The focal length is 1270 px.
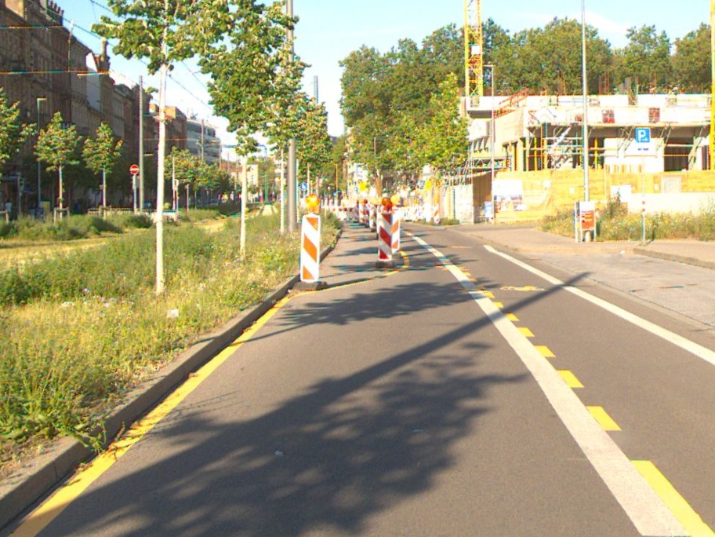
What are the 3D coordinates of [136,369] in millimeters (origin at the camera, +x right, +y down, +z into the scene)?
(-1753, 763, 10397)

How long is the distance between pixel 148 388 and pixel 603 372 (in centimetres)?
406

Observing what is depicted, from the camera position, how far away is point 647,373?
11157 mm

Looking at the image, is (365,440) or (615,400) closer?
(365,440)

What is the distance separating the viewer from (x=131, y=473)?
282 inches

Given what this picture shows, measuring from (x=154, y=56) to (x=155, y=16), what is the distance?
69 cm

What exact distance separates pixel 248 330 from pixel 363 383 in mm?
4192

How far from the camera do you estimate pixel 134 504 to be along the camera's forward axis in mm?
6528

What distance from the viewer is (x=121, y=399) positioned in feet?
30.0

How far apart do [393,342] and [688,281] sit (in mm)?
11020

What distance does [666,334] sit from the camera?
14541mm

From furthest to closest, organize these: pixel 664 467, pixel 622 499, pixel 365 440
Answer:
pixel 365 440 > pixel 664 467 > pixel 622 499

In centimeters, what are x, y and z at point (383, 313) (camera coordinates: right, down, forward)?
(36, 58, 1703)

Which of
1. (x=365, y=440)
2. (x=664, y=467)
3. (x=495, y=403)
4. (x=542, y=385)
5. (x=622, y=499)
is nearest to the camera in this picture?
(x=622, y=499)

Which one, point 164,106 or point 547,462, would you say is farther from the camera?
point 164,106

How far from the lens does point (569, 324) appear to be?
15694mm

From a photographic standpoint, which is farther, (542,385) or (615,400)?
(542,385)

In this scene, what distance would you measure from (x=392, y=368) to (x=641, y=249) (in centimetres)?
2402

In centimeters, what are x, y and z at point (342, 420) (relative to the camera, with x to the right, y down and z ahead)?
(-10, 100, 887)

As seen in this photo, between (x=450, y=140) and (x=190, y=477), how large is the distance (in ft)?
235

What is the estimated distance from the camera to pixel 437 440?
8.14 metres

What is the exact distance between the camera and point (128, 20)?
18294 mm

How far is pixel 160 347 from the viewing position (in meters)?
11.9
